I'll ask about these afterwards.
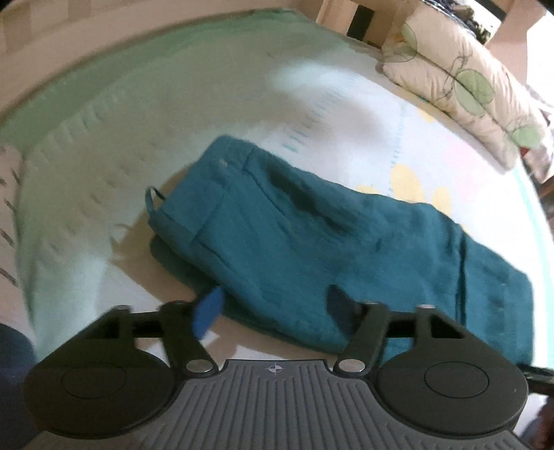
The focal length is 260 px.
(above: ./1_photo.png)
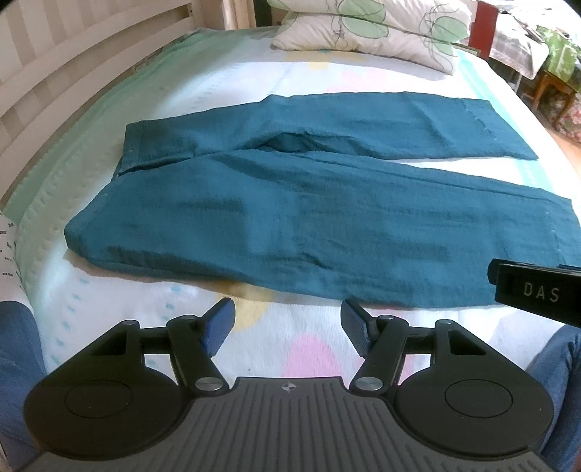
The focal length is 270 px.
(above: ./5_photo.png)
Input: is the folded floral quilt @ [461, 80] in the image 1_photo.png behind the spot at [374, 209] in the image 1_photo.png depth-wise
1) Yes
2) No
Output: 1
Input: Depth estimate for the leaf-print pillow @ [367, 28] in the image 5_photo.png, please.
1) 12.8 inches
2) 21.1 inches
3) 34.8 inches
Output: 2
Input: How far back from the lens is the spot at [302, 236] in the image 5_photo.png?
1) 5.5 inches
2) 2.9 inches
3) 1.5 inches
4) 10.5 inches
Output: 4
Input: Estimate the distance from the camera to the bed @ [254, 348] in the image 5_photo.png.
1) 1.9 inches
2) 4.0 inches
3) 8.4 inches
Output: 3
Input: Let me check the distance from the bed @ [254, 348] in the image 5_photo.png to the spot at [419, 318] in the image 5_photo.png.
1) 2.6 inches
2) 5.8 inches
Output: 2
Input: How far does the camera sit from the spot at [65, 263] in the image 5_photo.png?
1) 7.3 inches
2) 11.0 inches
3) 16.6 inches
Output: 2
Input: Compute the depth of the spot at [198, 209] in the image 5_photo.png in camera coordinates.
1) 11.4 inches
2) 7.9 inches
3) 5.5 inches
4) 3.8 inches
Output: 1
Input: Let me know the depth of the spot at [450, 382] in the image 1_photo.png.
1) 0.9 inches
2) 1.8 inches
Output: 2
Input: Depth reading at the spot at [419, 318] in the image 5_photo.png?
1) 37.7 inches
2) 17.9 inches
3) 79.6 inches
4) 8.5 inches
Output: 4
